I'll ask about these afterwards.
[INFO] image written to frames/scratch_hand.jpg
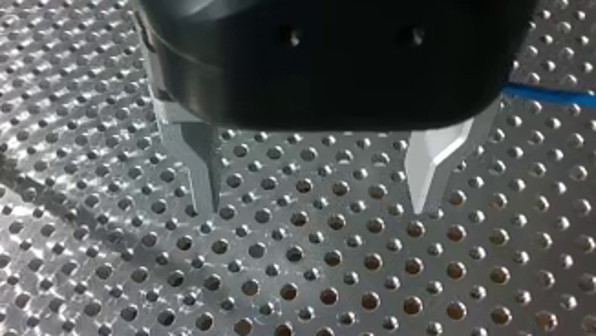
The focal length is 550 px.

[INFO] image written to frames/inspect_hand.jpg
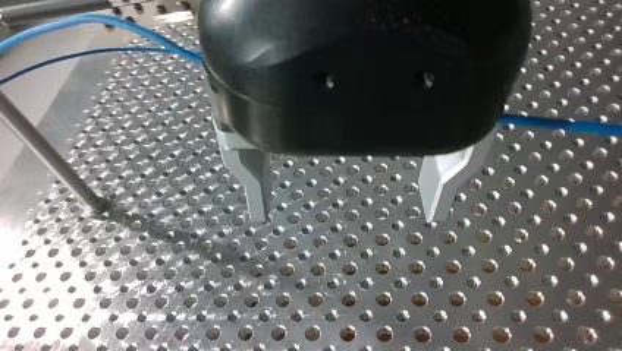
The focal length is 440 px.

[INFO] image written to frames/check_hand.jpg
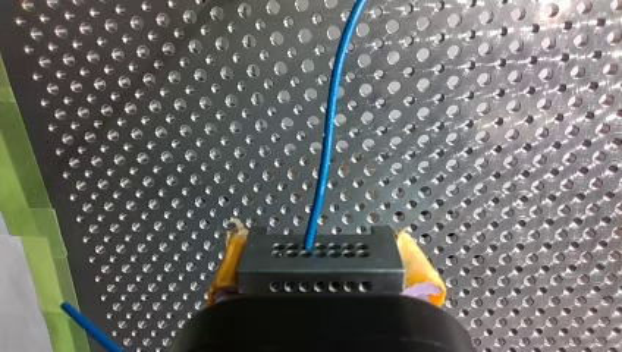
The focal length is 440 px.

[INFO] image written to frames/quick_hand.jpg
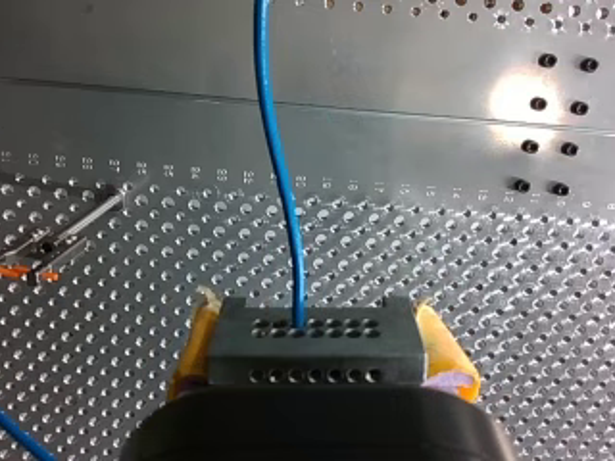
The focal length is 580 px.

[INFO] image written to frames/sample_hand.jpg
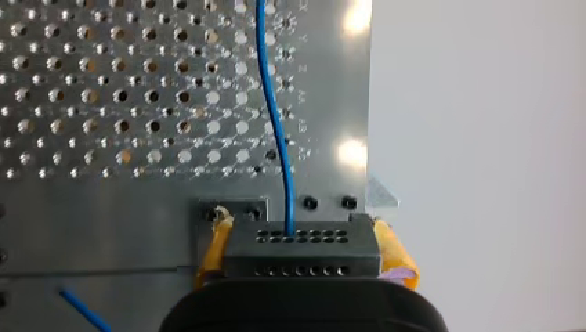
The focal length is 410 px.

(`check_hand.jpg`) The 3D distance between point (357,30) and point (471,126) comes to 10.6 cm.
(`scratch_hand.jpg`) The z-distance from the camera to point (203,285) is 28.5 cm.
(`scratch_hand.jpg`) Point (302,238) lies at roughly 29.1 cm from the camera.
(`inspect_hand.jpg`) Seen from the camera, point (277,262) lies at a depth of 28.6 cm.
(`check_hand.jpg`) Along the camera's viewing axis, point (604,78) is 29.4 cm out.
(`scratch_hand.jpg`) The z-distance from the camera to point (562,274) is 27.1 cm.
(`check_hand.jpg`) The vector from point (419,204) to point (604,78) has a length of 14.9 cm.
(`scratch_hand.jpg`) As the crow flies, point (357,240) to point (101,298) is 13.7 cm.
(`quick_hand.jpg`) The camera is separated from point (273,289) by 46.5 cm.
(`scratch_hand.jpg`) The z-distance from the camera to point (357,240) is 29.1 cm.
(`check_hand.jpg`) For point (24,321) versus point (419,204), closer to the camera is point (419,204).
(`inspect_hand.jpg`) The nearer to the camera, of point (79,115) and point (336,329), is point (336,329).
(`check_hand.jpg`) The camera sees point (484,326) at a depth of 37.3 cm.
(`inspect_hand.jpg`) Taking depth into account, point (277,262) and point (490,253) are 12.9 cm apart.
